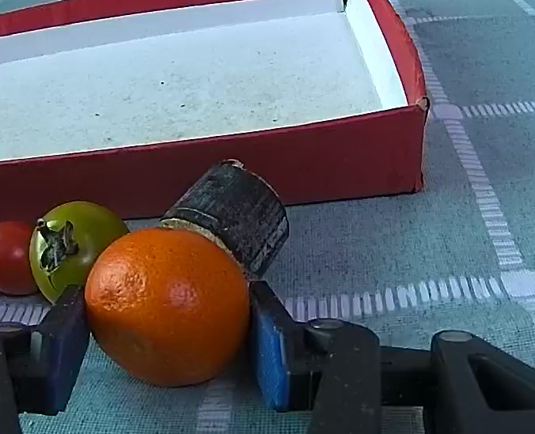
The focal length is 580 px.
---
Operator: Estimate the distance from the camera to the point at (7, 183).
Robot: approx. 205 mm
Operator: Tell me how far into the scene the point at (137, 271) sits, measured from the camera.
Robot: approx. 121 mm
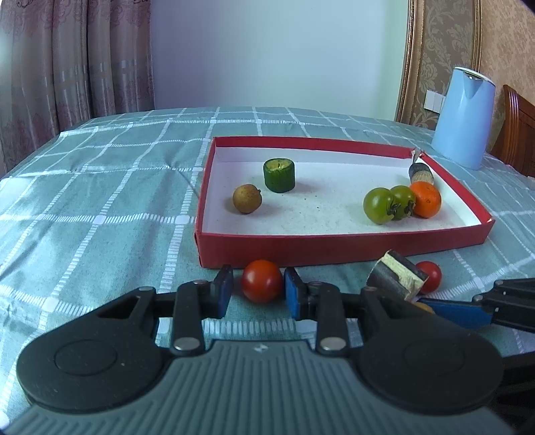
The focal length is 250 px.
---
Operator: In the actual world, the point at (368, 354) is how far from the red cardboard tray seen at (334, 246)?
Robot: approx. 119 mm
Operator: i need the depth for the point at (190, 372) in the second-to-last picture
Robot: approx. 125 mm
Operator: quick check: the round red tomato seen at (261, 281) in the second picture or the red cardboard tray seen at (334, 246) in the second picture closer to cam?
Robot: the round red tomato
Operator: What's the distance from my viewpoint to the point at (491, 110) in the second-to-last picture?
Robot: approx. 253 mm
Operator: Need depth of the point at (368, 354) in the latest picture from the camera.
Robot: approx. 53 mm
